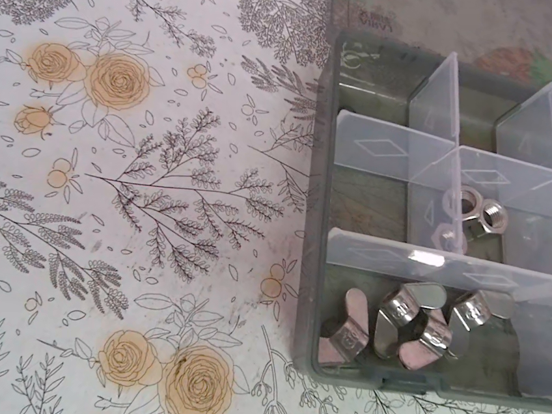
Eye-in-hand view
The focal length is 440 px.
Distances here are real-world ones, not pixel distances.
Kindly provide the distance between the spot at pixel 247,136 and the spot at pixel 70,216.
Looks like 116 mm.

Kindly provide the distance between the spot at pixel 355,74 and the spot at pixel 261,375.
Looks like 196 mm.

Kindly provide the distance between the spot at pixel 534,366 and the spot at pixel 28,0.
Looks like 382 mm.

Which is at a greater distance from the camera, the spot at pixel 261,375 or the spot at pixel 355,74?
It's the spot at pixel 355,74.

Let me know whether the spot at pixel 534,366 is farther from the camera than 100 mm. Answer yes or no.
yes

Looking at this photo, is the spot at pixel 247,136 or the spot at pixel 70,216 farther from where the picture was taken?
Farther: the spot at pixel 247,136

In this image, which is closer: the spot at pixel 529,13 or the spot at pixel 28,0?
The spot at pixel 28,0 is in front.

